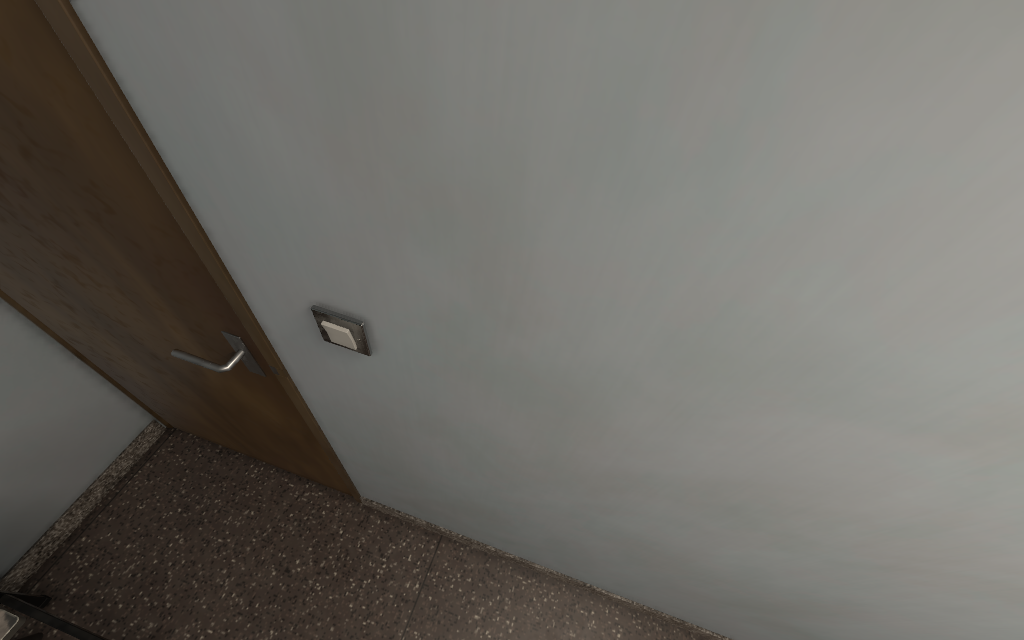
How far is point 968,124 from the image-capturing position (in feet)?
0.796

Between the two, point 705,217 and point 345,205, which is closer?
point 705,217

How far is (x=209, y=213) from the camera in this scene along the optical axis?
538mm

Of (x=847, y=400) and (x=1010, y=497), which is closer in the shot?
(x=847, y=400)

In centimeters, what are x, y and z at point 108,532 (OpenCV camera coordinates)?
(-144.3, 76.0, 148.2)

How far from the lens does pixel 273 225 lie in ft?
1.690

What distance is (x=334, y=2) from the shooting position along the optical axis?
0.301 meters

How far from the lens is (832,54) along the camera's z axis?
9.39 inches

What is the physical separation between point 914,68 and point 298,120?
1.490 ft

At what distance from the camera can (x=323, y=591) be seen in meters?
1.450

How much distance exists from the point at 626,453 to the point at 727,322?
341 millimetres

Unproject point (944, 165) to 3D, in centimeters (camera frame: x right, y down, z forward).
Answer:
(27.2, -9.7, 26.1)

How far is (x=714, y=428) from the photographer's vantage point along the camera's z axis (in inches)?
21.47

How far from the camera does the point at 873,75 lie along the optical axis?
0.786 ft

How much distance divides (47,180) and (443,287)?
62.4cm

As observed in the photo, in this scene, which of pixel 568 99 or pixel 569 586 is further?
pixel 569 586

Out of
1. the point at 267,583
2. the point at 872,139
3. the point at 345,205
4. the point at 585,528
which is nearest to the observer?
the point at 872,139

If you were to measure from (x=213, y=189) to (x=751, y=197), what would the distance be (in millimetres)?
575

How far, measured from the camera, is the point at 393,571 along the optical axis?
1.511 meters

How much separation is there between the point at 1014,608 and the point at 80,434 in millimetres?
2373

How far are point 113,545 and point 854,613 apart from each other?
2220mm

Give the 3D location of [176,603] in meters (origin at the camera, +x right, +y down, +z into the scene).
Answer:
(-1.120, 0.947, 1.384)

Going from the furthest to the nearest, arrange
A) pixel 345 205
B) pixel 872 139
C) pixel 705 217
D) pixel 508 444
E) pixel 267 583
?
pixel 267 583 → pixel 508 444 → pixel 345 205 → pixel 705 217 → pixel 872 139
